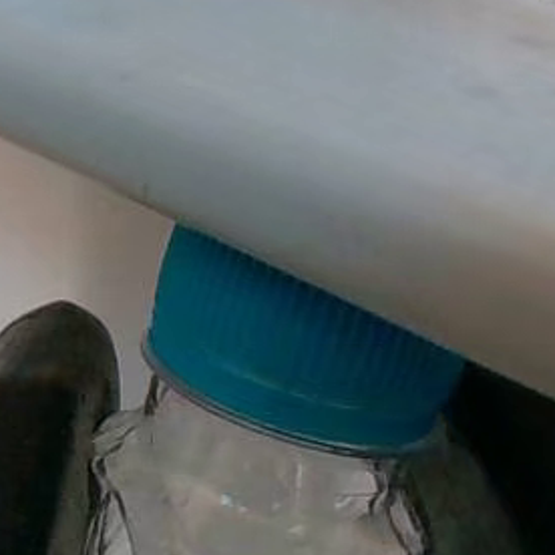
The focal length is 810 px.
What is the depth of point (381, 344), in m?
0.075
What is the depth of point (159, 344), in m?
0.074
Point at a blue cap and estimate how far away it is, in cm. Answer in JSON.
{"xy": [298, 348], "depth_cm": 7.2}
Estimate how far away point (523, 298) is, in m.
0.076
